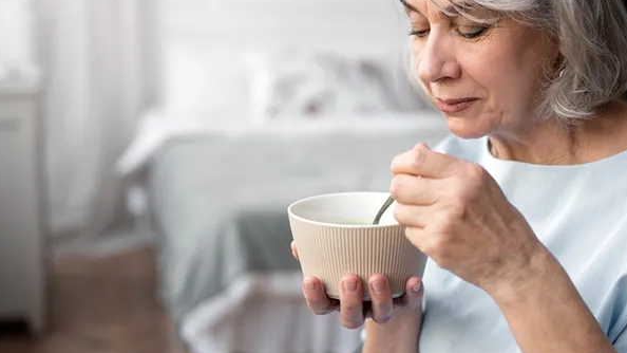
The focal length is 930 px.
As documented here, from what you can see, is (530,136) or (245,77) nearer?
(530,136)

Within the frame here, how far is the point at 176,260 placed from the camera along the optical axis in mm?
2612

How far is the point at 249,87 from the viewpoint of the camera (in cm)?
411

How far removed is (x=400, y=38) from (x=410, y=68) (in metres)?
3.36

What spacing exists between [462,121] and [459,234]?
9.1 inches

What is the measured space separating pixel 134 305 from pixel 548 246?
2556 mm

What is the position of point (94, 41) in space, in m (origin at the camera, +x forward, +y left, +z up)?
(4.12, 0.95, 0.59)

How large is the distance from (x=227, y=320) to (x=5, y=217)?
0.88m

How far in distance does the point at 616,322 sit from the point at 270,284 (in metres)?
1.70

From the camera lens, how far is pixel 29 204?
3.01 m

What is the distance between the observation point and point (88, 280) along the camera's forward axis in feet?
12.1

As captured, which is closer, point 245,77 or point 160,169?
point 160,169

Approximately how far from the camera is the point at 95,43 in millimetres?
4125

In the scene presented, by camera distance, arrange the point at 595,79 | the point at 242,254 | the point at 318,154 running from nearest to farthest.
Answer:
the point at 595,79 → the point at 242,254 → the point at 318,154

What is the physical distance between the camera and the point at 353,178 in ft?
9.18

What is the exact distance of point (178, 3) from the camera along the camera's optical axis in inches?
169

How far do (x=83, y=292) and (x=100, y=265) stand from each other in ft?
1.22

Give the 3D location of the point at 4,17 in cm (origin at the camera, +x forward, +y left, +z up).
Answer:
(392, 127, 66)

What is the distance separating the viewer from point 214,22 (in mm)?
4341

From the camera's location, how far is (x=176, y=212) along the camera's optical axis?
2803 mm

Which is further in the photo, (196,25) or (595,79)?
(196,25)

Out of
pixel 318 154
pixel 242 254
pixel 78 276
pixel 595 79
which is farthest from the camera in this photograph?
pixel 78 276

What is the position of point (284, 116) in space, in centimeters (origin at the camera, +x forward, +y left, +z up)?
(381, 12, 24)
